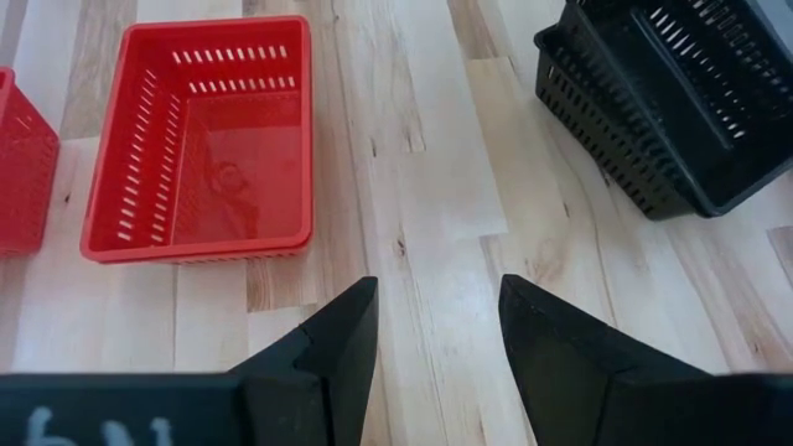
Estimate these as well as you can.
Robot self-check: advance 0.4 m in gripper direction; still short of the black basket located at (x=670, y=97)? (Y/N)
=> N
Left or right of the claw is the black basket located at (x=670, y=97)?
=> right
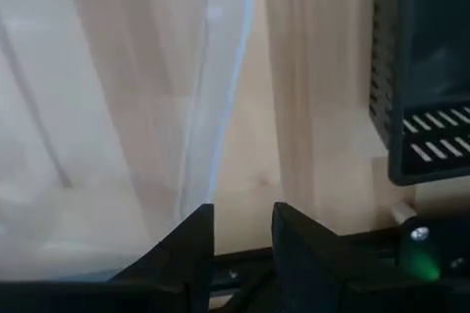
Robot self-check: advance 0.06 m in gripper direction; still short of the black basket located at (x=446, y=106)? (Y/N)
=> Y
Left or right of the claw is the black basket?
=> right
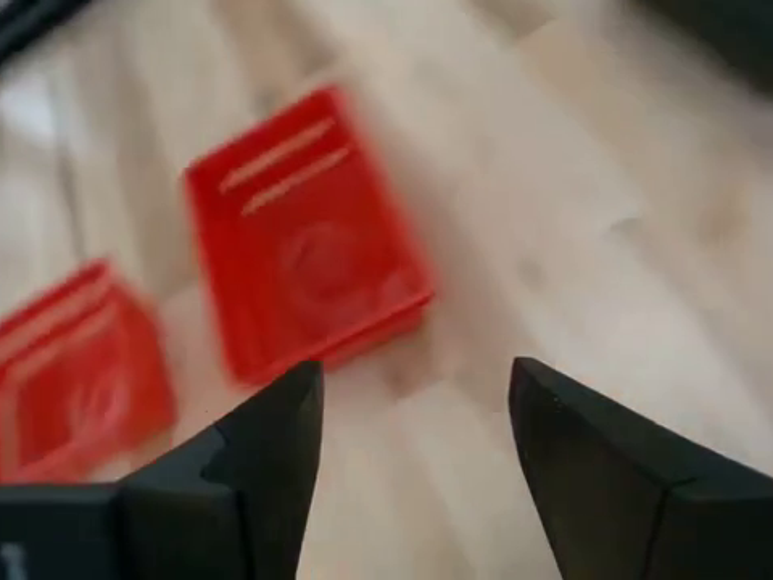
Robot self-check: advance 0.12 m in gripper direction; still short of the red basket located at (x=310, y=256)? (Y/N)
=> Y
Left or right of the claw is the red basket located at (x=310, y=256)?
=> left
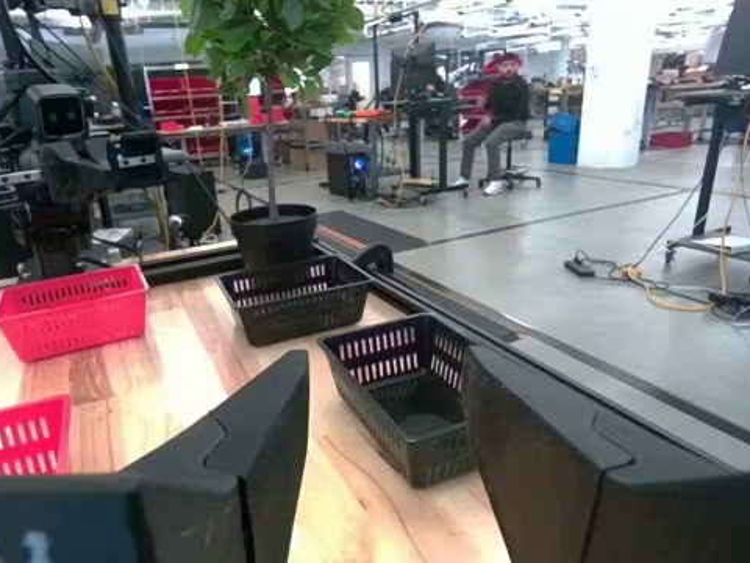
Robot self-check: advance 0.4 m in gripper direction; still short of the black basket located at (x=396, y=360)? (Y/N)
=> N
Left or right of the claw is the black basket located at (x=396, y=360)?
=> right
